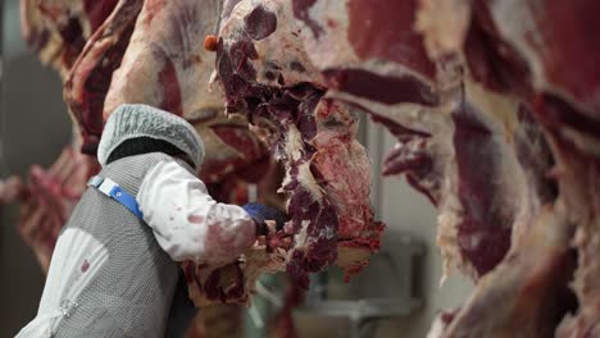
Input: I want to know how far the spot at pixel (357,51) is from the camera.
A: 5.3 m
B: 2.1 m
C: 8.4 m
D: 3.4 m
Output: D: 3.4 m
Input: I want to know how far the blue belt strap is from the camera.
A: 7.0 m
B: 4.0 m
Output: B: 4.0 m
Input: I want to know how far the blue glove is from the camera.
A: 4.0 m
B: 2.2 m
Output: A: 4.0 m
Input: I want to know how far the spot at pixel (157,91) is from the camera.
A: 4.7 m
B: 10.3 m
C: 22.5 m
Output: A: 4.7 m
